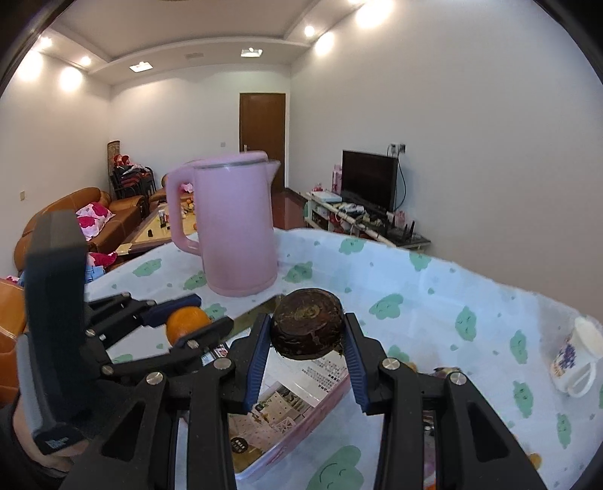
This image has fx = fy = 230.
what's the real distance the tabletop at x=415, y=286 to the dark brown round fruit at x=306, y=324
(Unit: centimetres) About 32.5 centimetres apart.
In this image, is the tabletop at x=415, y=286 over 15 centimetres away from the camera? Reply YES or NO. YES
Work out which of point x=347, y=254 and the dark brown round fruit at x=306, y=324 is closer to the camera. the dark brown round fruit at x=306, y=324
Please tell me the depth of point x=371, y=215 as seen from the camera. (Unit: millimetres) It's 1797 millimetres away.
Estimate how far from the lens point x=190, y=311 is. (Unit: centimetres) Estimated at 16.2 centimetres.
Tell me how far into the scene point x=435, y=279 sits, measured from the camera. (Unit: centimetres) Its depth is about 35.8 centimetres.
